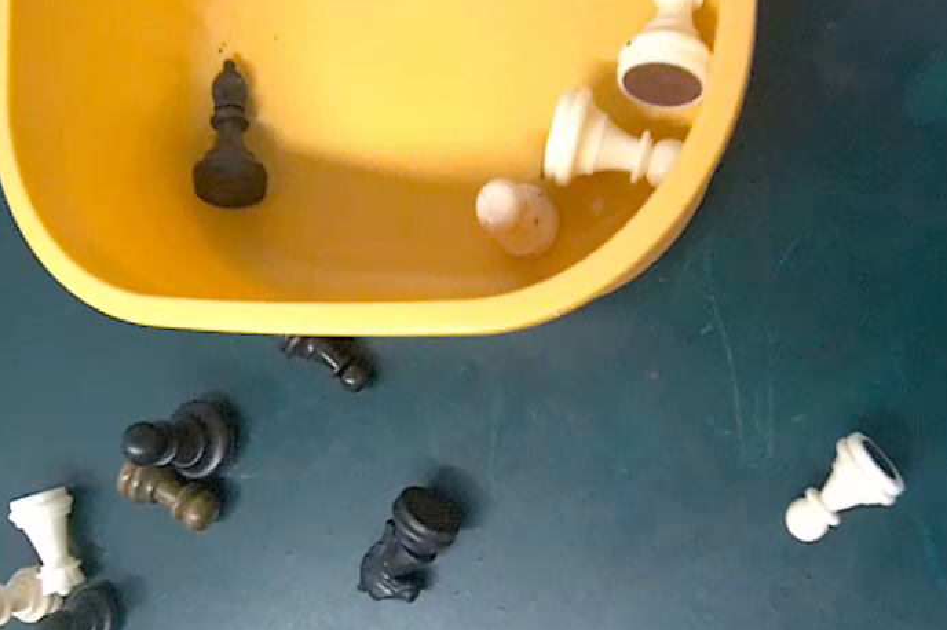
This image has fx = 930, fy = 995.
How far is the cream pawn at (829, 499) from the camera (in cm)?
19.4
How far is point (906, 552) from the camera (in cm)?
20.6
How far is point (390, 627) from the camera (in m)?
0.25
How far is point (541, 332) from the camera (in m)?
0.23
